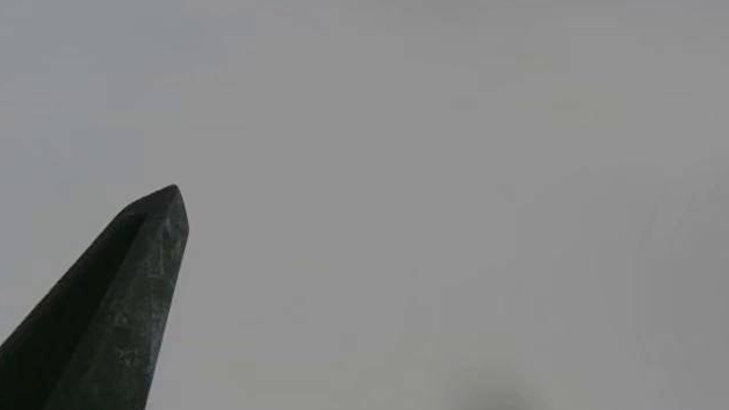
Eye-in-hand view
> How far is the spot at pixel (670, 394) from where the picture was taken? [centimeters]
18.9cm
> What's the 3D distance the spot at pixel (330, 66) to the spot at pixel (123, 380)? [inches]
9.5in
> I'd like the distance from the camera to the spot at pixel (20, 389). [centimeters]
8.1cm
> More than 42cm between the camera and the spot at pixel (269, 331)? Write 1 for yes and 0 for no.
0
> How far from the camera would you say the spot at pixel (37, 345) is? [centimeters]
8.7cm
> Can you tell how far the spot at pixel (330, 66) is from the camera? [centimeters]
32.4cm
